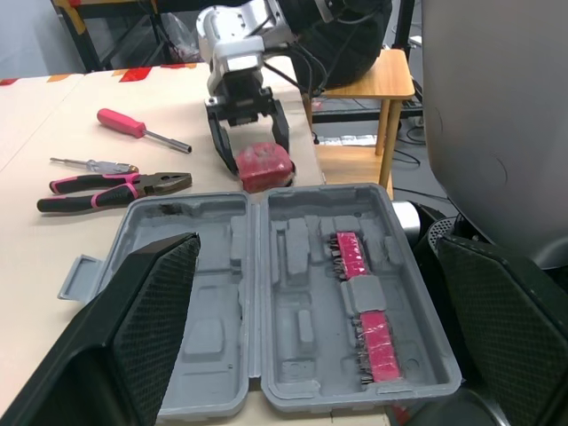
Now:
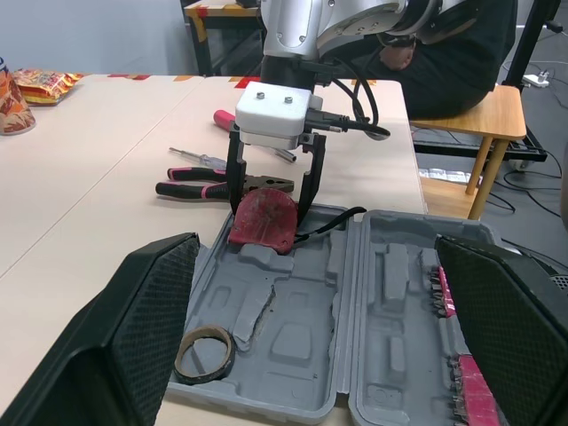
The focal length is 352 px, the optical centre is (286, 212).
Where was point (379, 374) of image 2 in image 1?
[291, 349]
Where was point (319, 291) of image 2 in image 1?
[227, 281]
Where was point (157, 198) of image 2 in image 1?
[41, 216]
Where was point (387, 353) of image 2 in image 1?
[295, 327]
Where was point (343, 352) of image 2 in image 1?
[252, 337]
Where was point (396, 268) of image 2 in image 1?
[297, 242]
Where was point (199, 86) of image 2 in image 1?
[78, 85]
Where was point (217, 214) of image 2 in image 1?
[111, 222]
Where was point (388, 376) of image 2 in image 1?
[299, 349]
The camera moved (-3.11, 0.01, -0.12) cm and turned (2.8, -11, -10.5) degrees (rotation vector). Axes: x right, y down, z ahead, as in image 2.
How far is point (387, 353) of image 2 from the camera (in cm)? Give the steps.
In image 1: (295, 327)
Lens distortion: small
With the camera's turn undone = (295, 327) rotated by (-2.8, 11, 10.5) degrees = (340, 355)
Shift in x = 340 − 387 = -47 px
Pixels from centre = 340 − 286 = 54 px
Depth = (focal length × move right − pixels from centre × move ahead) / shift = (352 × (-3.11) − 54 × (-0.12)) / (-47) = (-1094.72 − (-6.48)) / (-47) = -1088.24 / (-47) = 23.2 cm
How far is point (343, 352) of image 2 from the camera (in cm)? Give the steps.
In image 1: (252, 337)
Lens distortion: small
With the camera's turn undone = (252, 337) rotated by (-2.8, 11, 10.5) degrees = (295, 354)
Shift in x = 295 − 343 = -48 px
Pixels from centre = 295 − 286 = 9 px
Depth = (focal length × move right − pixels from centre × move ahead) / shift = (352 × (-3.11) − 9 × (-0.12)) / (-48) = (-1094.72 − (-1.08)) / (-48) = -1093.64 / (-48) = 22.8 cm
